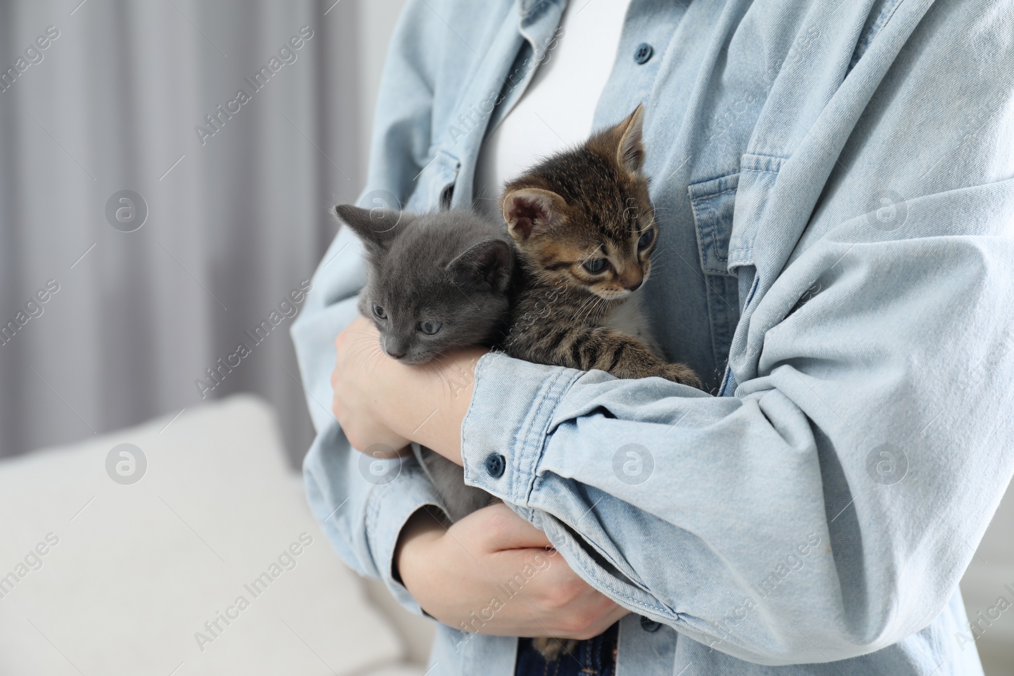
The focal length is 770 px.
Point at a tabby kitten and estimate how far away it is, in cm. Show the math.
Pixel: (586, 258)
Edges: (588, 139), (590, 368)
Span in the image = sqrt((590 - 588)^2 + (368 - 139)^2) = 229 px
Real span ≈ 16.4 cm
Distance = focal length * real span / span in the image = 770 * 16.4 / 229 = 55.1 cm
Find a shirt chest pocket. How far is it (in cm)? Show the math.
Pixel: (718, 258)
Edges: (714, 178), (724, 369)
Span in the image = sqrt((724 - 714)^2 + (369 - 178)^2) = 191 px
Real span ≈ 12.0 cm
Distance = focal length * real span / span in the image = 770 * 12.0 / 191 = 48.4 cm
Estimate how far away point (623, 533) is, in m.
0.41
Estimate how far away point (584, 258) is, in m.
0.56
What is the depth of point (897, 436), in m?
0.36
